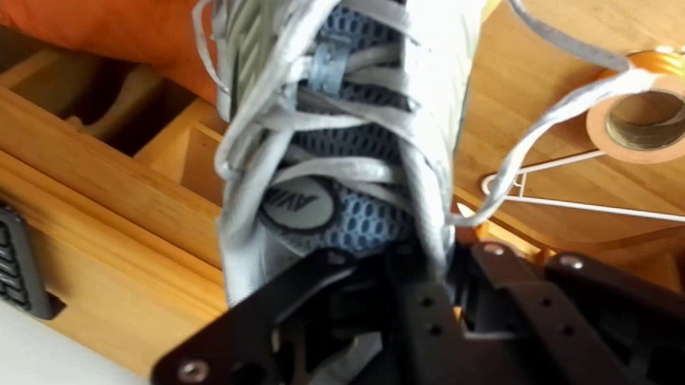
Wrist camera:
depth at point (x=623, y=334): 0.111 meters
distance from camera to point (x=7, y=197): 0.350 meters
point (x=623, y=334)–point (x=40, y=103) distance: 0.526 meters
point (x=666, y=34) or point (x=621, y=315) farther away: point (x=666, y=34)
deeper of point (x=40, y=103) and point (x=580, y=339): point (x=40, y=103)
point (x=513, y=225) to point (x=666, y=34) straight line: 0.334 meters
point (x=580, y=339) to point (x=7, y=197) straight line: 0.397 meters
